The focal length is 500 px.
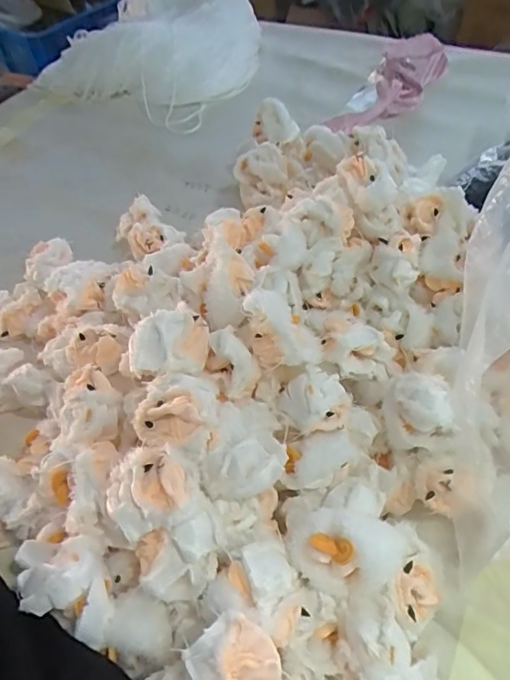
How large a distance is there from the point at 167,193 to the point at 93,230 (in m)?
0.121

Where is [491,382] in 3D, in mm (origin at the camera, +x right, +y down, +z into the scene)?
(197, 36, 420)

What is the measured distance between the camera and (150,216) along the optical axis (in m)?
0.550

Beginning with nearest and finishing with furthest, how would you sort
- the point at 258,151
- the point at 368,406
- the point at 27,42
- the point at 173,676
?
the point at 173,676 < the point at 368,406 < the point at 258,151 < the point at 27,42

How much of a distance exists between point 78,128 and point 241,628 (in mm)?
693

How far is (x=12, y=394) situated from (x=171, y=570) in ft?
0.693

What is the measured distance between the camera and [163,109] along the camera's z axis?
0.793 m

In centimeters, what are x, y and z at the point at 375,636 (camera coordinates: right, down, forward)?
(6.8, 16.7, 28.4)

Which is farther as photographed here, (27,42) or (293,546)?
(27,42)

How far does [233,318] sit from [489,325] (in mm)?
185

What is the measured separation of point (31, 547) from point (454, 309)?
355 mm

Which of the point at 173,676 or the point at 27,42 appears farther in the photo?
the point at 27,42

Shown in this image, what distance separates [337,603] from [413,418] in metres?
0.129

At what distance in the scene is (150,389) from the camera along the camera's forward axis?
336 millimetres

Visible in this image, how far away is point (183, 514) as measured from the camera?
29.3cm

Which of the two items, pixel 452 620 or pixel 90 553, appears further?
pixel 452 620

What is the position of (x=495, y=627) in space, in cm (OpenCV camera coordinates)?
(15.4, 18.5, 32.3)

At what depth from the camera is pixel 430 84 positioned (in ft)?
2.478

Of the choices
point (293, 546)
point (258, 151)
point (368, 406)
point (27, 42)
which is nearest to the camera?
point (293, 546)

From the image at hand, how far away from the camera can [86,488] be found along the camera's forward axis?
312 millimetres

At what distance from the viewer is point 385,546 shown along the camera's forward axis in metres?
0.301

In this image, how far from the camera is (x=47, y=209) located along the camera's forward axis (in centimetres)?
64.1

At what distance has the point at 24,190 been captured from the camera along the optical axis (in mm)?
645
